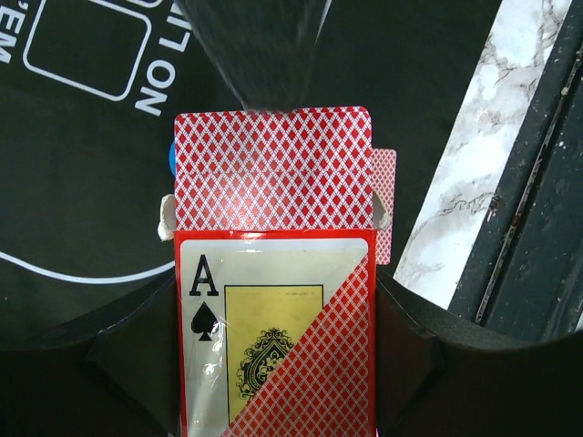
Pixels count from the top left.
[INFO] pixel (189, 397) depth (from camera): 113 millimetres
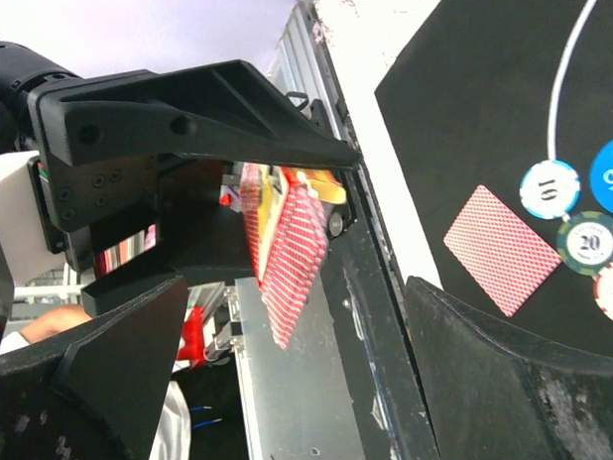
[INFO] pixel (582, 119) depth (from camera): 246 millimetres
